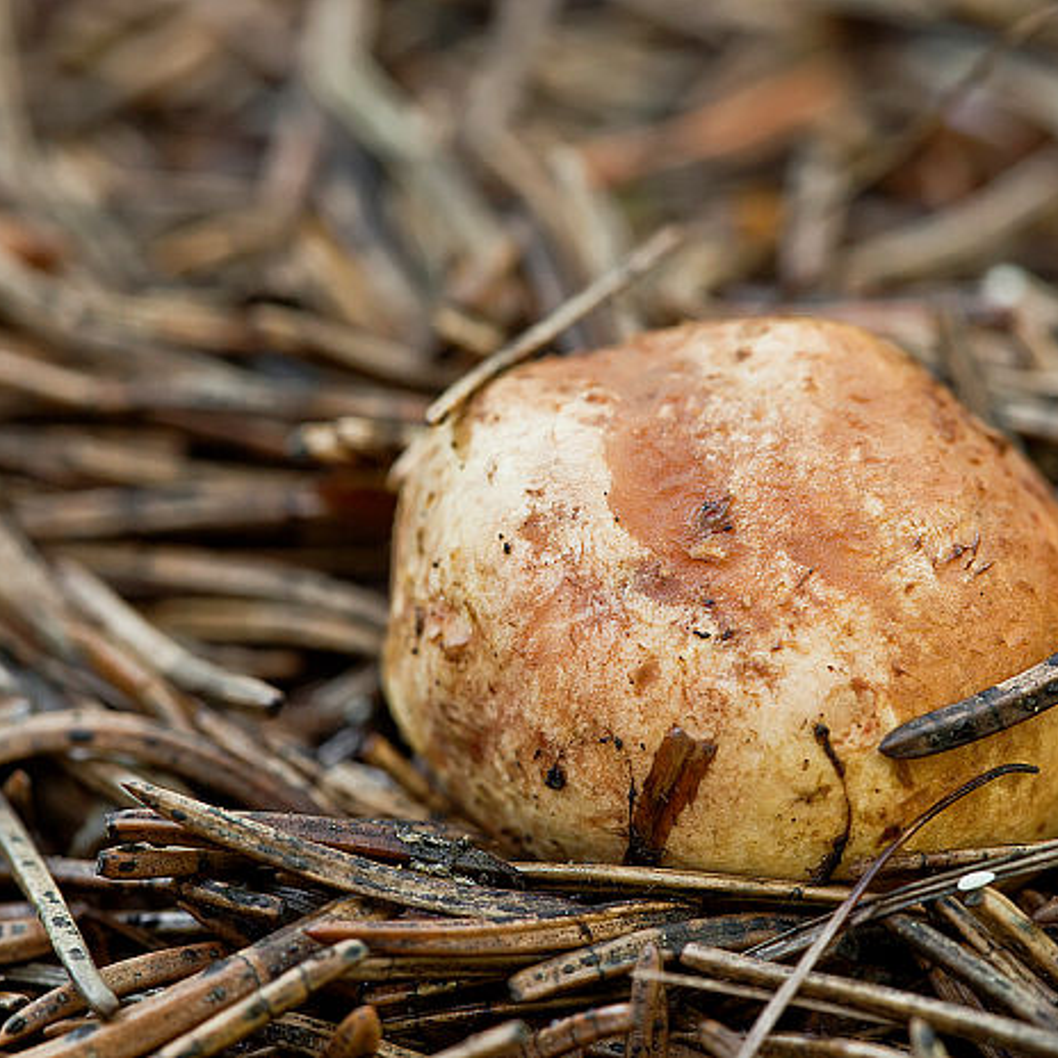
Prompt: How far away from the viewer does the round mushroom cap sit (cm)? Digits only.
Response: 8.0

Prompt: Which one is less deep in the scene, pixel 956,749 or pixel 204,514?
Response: pixel 956,749

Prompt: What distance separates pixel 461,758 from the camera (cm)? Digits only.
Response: 8.5

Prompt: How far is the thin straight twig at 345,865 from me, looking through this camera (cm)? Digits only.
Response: 8.1

